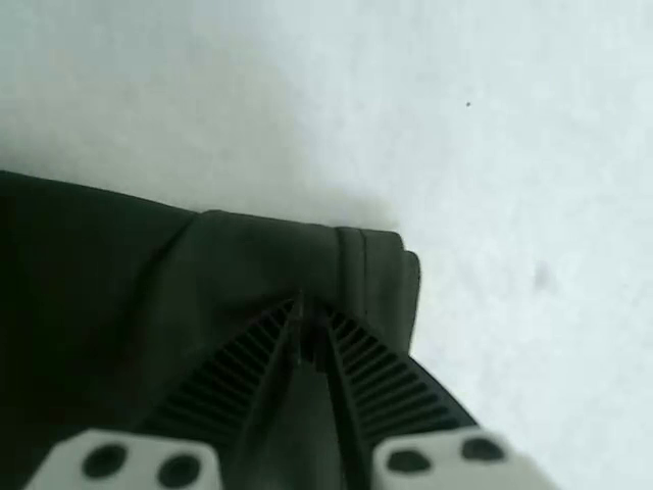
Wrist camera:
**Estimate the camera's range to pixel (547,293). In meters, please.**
0.146

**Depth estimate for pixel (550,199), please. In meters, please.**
0.137

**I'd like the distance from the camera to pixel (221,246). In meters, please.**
0.132

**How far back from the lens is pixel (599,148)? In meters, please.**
0.133

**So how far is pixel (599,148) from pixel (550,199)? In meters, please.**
0.019

